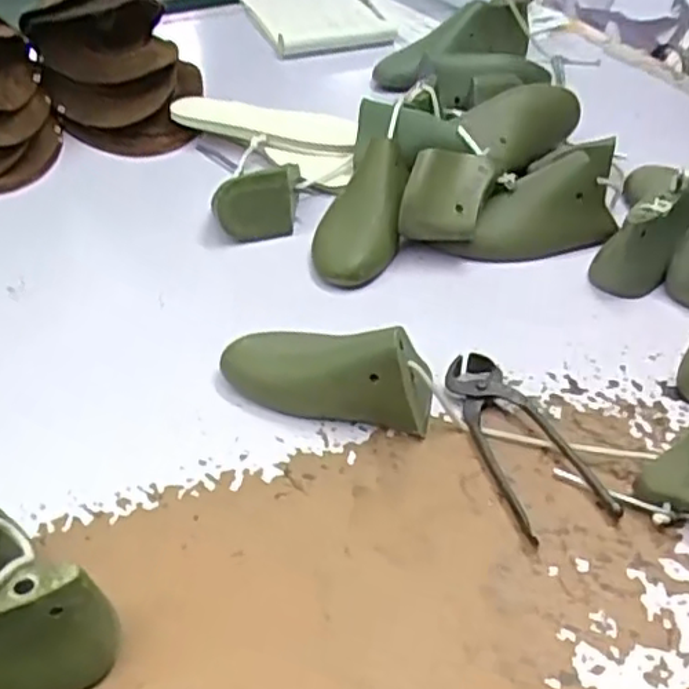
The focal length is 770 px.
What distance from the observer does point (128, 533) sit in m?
0.51

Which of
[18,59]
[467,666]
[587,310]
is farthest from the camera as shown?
[18,59]

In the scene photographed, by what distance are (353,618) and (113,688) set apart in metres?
0.15

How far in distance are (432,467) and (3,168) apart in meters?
0.60

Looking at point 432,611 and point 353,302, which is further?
point 353,302

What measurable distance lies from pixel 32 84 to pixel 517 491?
717 mm

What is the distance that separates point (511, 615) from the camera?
0.47 meters

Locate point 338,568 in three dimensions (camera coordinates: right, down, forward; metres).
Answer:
(-0.004, 0.145, 0.489)

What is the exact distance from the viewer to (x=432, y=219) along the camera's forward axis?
0.71 meters

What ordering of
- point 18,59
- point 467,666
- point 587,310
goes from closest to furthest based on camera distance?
1. point 467,666
2. point 587,310
3. point 18,59

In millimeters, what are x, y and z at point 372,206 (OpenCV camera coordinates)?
(27, -133, 752)

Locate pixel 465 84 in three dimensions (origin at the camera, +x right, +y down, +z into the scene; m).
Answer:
(0.143, -0.308, 0.937)

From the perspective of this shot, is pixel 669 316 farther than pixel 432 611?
Yes

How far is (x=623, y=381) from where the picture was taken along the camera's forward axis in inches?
24.51

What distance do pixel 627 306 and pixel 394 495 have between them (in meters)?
0.29

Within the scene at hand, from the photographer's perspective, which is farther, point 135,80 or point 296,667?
point 135,80

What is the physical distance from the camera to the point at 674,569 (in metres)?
0.49

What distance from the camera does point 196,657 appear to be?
44.8cm

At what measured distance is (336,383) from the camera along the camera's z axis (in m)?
0.57

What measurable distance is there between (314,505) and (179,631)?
12.2cm

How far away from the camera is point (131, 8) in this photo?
913 mm

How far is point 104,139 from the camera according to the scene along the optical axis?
92.2 centimetres

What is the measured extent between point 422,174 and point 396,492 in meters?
0.32
